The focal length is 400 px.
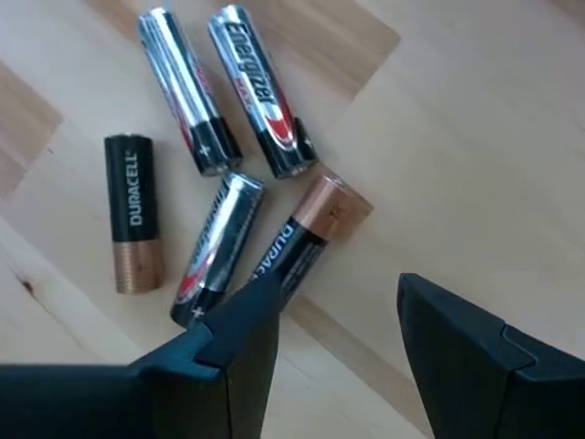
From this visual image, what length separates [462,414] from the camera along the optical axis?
0.230 feet

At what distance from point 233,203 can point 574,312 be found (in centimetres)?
10.3

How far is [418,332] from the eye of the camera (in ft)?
0.29

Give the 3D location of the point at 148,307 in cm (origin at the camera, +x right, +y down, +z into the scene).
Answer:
(-4.9, 3.0, 13.5)

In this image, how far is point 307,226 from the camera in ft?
0.37

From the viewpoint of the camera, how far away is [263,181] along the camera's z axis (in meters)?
0.12

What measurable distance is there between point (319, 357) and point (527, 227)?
0.07 meters

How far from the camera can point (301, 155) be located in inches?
4.36

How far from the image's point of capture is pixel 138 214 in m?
0.12

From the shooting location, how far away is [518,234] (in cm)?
11.2

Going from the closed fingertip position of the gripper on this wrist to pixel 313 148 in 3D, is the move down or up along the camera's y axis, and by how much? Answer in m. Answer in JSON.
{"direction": "up", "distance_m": 0.041}

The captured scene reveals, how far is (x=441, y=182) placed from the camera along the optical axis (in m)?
0.12

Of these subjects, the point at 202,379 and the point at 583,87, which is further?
the point at 583,87

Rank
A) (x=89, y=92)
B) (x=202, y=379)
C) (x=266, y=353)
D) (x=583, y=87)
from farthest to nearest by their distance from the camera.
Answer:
(x=89, y=92) > (x=583, y=87) > (x=266, y=353) > (x=202, y=379)

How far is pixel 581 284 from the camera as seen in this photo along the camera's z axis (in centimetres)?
10.9

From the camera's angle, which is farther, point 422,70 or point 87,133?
point 87,133

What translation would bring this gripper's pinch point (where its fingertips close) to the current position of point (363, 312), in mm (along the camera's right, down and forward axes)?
(8, 8, 12)

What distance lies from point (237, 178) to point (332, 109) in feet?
0.12

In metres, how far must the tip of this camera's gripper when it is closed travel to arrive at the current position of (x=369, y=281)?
0.01

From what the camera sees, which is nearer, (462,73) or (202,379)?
(202,379)

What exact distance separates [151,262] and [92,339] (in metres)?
0.04

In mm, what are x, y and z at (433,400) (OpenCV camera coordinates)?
(30, 39, 82)

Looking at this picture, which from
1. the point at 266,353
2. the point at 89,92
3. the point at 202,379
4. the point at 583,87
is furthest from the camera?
the point at 89,92

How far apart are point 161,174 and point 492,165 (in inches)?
4.07

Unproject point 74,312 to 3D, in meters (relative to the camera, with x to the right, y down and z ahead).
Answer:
(-0.076, 0.033, 0.140)

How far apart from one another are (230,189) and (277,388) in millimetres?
66

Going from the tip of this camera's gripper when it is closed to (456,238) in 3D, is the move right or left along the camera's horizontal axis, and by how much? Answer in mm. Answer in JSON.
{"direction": "right", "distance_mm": 34}
